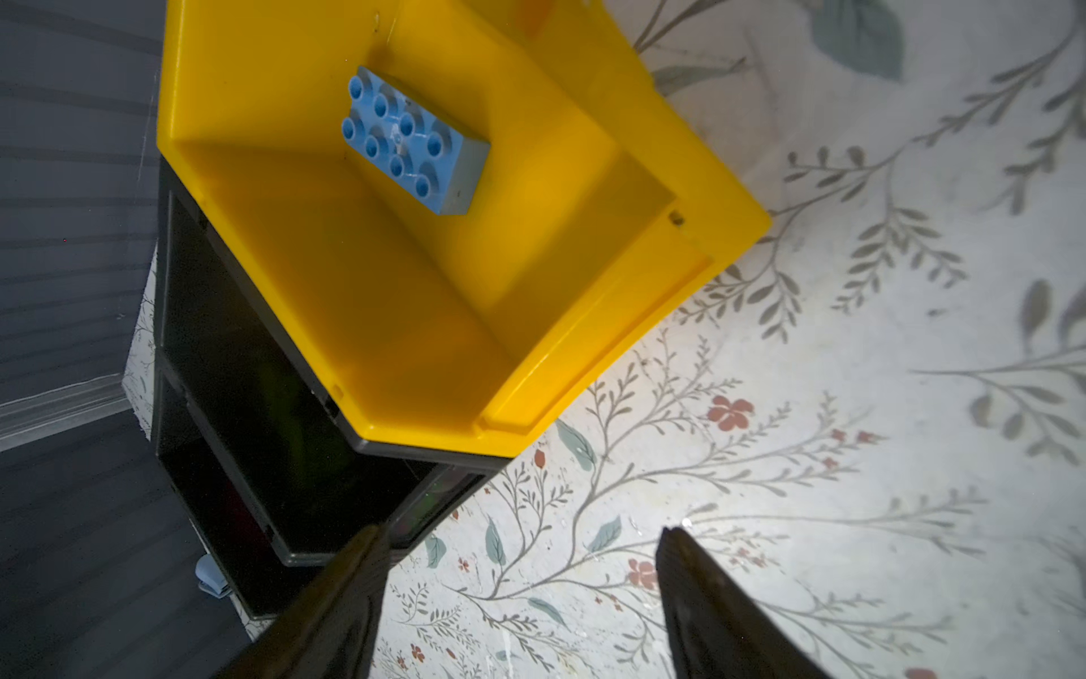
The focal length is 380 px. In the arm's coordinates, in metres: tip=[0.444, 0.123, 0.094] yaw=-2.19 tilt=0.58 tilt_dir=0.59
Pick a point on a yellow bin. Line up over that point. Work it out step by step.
Yellow bin: at (587, 328)
Spot straight below the gripper: (630, 414)
Gap right in the image ~ -0.003 m
Gap up in the image ~ 0.044 m
Image right, in the arm's axes = (cos(yaw), sin(yaw)) = (cos(-2.19), sin(-2.19)) = (-0.580, -0.814)
Image up, in the arm's axes = (-sin(yaw), cos(yaw)) = (0.814, -0.580)
Move = gap right * image right + gap up * image up = -0.003 * (-0.580, -0.814) + 0.044 * (0.814, -0.580) = (0.038, -0.023) m
Target = tip + move = (0.444, 0.123) + (0.038, -0.023) = (0.482, 0.100) m
Length of the move = sqrt(0.038**2 + (-0.023)**2) = 0.044 m
Lined up before the move (within 0.02 m)? 0.044 >= 0.02, so no
